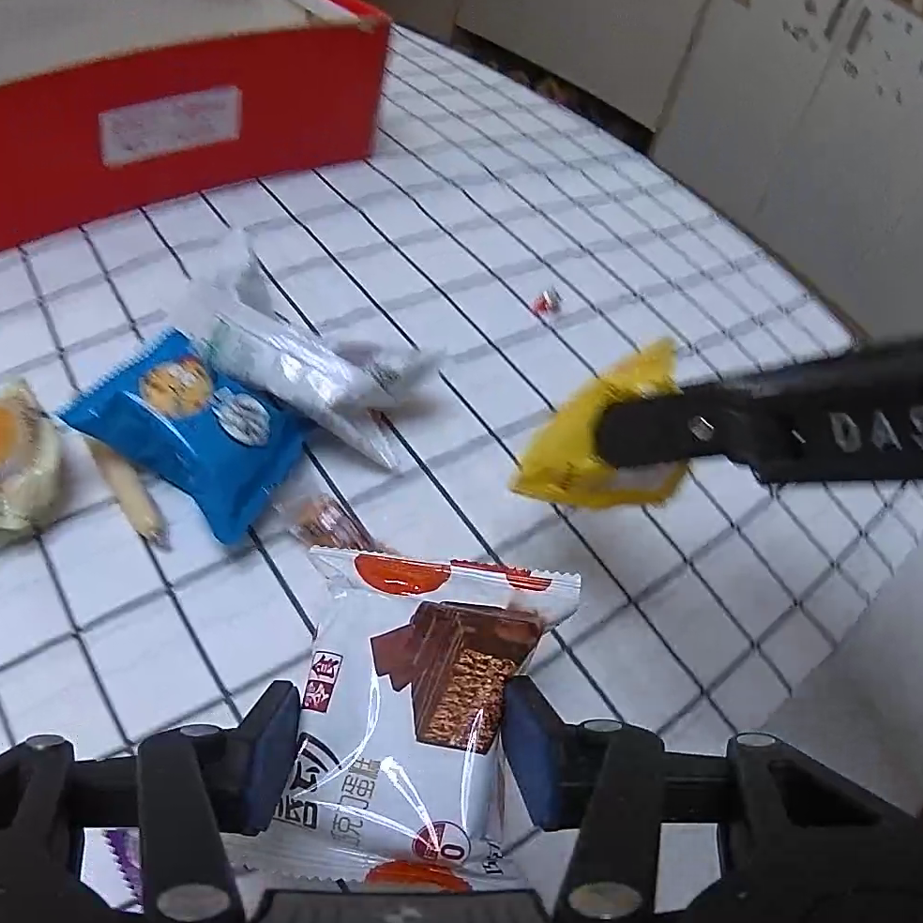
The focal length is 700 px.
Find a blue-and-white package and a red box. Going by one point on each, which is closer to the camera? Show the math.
Blue-and-white package: at (175, 416), depth ≈ 24.1 cm
Red box: at (87, 98), depth ≈ 28.6 cm
Comparison: 24.1 < 28.6
Closer to the camera: blue-and-white package
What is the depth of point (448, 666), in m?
0.14
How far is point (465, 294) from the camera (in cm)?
36.0
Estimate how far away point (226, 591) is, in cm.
25.0
